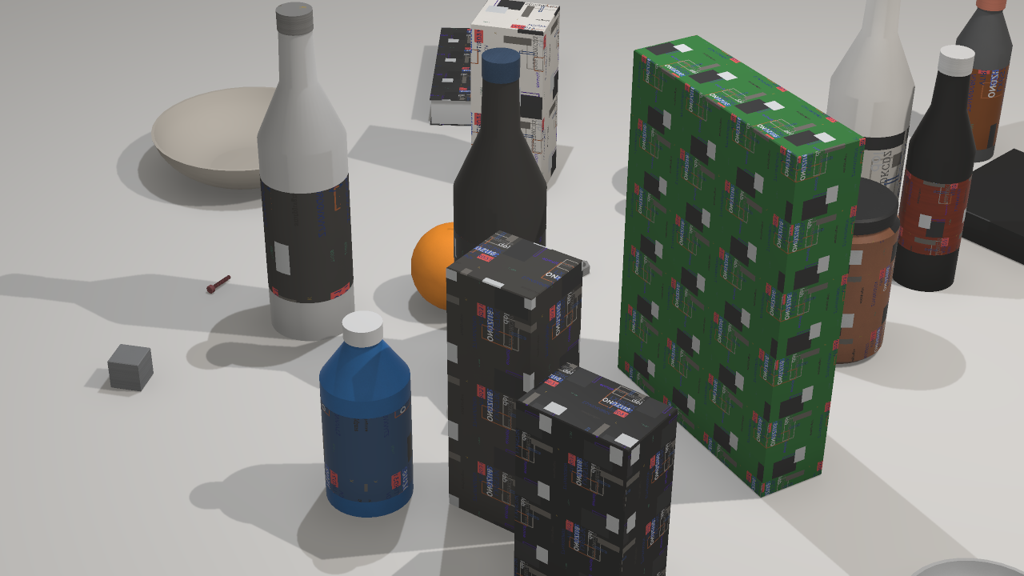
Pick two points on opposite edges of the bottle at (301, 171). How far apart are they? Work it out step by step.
Physical size: about 7.4 cm
Edge pixels: (260, 174), (347, 168)
Apparent size = sqrt((347 - 260)^2 + (174 - 168)^2) = 87 px
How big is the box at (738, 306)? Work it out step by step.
Physical size: about 32.0 cm
Edge pixels: (730, 469), (750, 68)
Apparent size = sqrt((750 - 730)^2 + (469 - 68)^2) = 401 px
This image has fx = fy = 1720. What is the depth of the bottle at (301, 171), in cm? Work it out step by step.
Distance from the camera = focal length * physical size / apparent size = 1720 * 7.4 / 87 = 146.3 cm
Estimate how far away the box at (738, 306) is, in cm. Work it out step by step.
Distance from the camera = focal length * physical size / apparent size = 1720 * 32.0 / 401 = 137.3 cm
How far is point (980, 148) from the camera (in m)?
1.825
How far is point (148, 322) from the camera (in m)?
1.557
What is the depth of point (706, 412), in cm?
138.9
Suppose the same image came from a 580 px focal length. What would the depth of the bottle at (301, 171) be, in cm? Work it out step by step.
Distance from the camera = focal length * physical size / apparent size = 580 * 7.4 / 87 = 49.3 cm
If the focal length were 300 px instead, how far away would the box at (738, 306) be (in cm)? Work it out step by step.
Distance from the camera = focal length * physical size / apparent size = 300 * 32.0 / 401 = 23.9 cm
